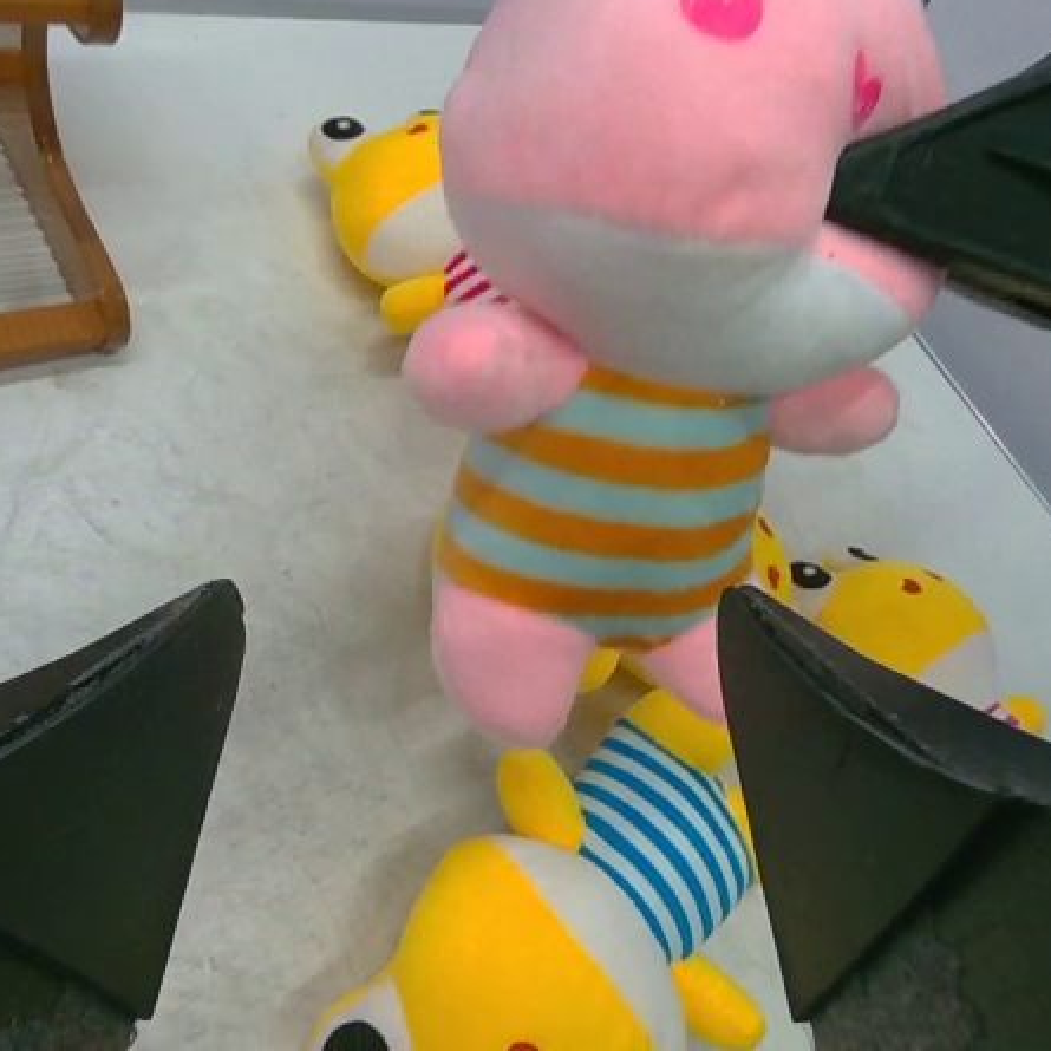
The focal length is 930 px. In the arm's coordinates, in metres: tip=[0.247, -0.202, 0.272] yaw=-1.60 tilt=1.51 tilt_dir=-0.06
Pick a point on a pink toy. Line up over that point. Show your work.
Pink toy: pixel (657, 100)
Spot straight below the gripper: (219, 903)
Offset right in the picture ≈ 0.012 m
Offset up in the picture ≈ 0.080 m
Picture right, in the arm's axes = (cos(yaw), sin(yaw)) = (cos(-1.60), sin(-1.60)) = (-0.029, -1.000)
Picture up, in the arm's axes = (-sin(yaw), cos(yaw)) = (1.000, -0.029)
Move = offset right × picture right + offset up × picture up = 0.012 × (-0.029, -1.000) + 0.080 × (1.000, -0.029) = (0.080, -0.014) m
New position = tip + move = (0.247, -0.202) + (0.080, -0.014) = (0.327, -0.216) m
Length of the move = √(0.080² + (-0.014)²) = 0.081 m
Already lined up (within 0.02 m)? 0.081 ≥ 0.02, so no
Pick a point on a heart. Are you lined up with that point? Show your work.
Heart: pixel (726, 12)
Spot straight below the gripper: (219, 903)
Offset right in the picture ≈ 0.019 m
Offset up in the picture ≈ 0.094 m
Picture right, in the arm's axes = (cos(yaw), sin(yaw)) = (cos(-1.60), sin(-1.60)) = (-0.029, -1.000)
Picture up, in the arm's axes = (-sin(yaw), cos(yaw)) = (1.000, -0.029)
Move = offset right × picture right + offset up × picture up = 0.019 × (-0.029, -1.000) + 0.094 × (1.000, -0.029) = (0.093, -0.022) m
New position = tip + move = (0.247, -0.202) + (0.093, -0.022) = (0.340, -0.224) m
Length of the move = √(0.093² + (-0.022)²) = 0.096 m
Lined up (within 0.02 m)? 0.096 ≥ 0.02, so no
